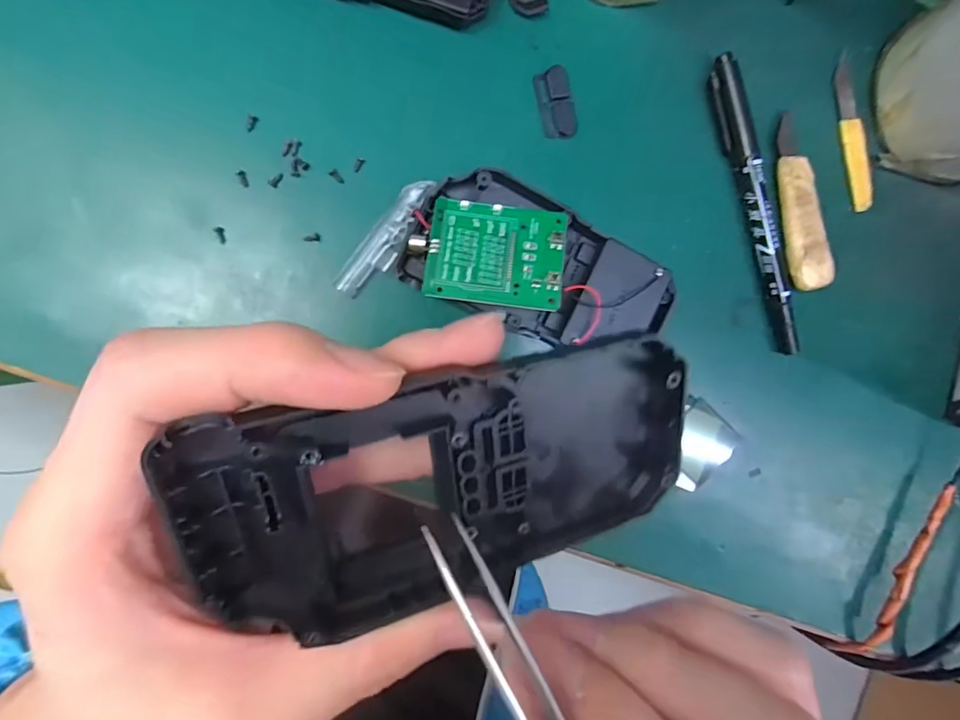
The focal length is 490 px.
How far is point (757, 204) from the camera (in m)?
0.221
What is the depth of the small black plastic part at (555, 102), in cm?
21.6
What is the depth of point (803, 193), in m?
0.222
